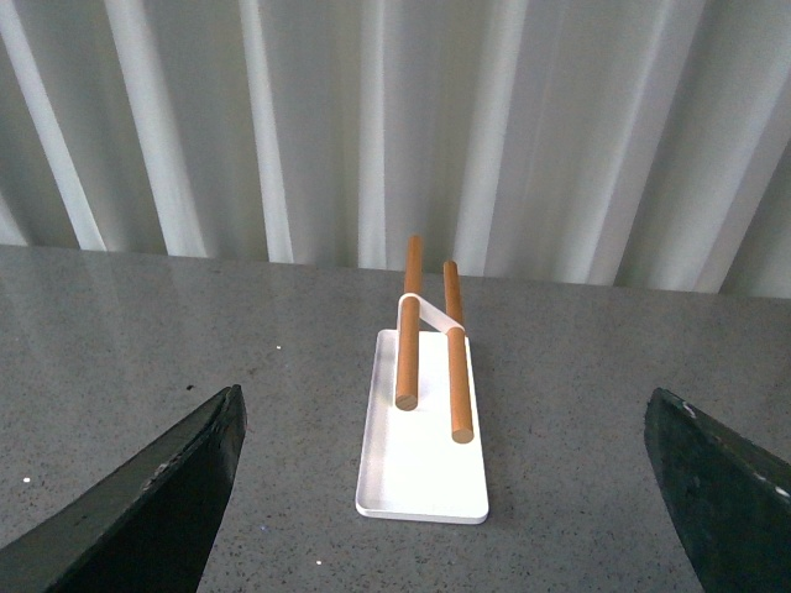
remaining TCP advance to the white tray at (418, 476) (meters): 0.211
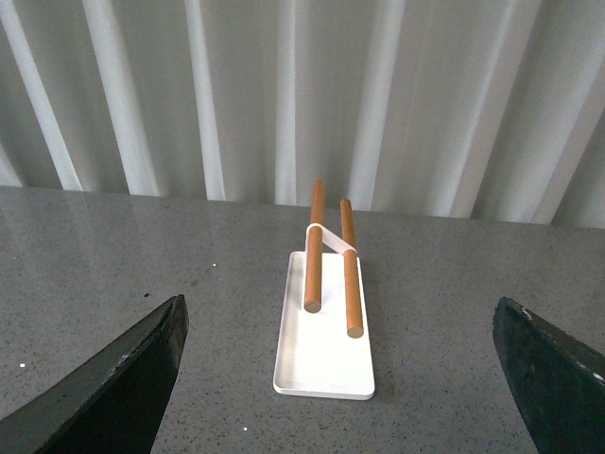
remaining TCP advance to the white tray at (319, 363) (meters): 0.212
